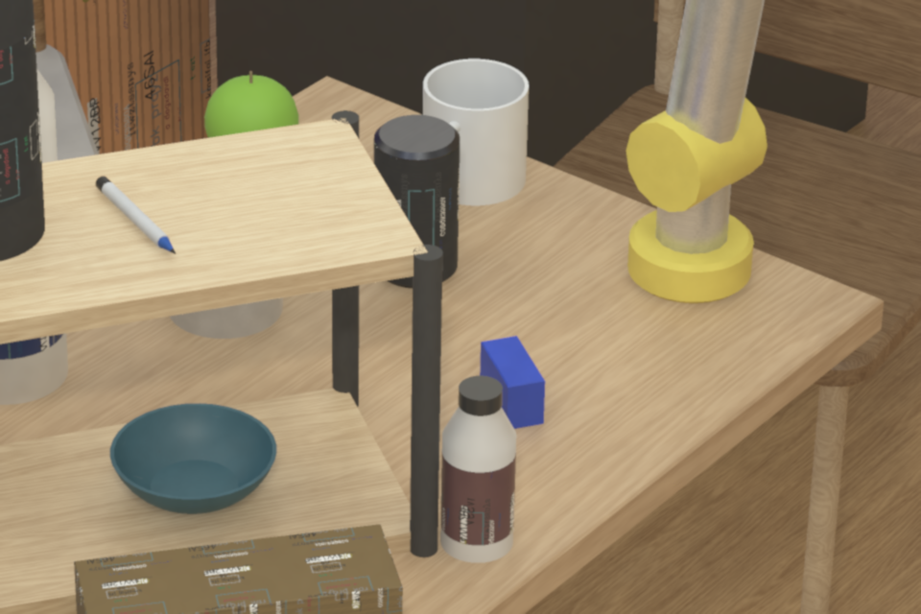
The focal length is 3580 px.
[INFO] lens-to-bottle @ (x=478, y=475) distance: 8.0 ft
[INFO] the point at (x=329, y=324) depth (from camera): 9.0 ft
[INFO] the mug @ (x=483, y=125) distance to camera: 9.3 ft
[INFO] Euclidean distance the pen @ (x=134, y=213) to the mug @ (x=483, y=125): 1.7 ft
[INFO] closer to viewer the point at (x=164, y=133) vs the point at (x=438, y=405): the point at (x=438, y=405)
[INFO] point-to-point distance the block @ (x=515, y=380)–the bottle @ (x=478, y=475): 0.6 ft
